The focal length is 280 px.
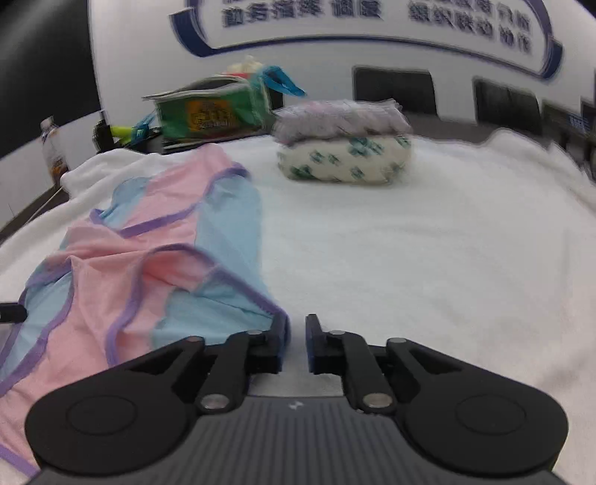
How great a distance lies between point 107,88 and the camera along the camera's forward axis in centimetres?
180.4

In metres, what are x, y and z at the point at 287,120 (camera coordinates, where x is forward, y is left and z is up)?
(0.323, 0.012, 0.165)

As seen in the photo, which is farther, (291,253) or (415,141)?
(415,141)

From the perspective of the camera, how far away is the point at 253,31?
185.6 centimetres

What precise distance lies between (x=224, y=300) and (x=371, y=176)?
0.24m

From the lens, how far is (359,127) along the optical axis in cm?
30.6

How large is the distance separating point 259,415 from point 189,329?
0.12 meters

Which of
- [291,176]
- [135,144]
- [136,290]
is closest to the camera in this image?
[136,290]

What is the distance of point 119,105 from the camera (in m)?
2.00

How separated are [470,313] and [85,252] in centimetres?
33.2

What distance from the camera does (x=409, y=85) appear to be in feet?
4.15

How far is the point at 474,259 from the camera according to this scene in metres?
0.21

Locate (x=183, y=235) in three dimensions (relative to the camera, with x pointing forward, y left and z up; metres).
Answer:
(0.234, 0.101, 0.015)

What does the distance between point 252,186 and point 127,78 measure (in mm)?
2814

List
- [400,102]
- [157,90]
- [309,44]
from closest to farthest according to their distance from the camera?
[400,102], [309,44], [157,90]

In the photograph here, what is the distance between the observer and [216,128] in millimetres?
608

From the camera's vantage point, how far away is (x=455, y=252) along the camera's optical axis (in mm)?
223

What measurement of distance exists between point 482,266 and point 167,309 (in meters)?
0.25

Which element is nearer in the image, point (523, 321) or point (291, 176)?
point (523, 321)

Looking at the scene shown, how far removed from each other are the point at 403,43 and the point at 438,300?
8.338ft

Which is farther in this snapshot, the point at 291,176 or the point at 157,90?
the point at 157,90

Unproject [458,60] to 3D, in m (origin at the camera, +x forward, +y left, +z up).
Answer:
(1.732, -1.440, 1.705)

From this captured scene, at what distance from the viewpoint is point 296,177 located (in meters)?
0.35
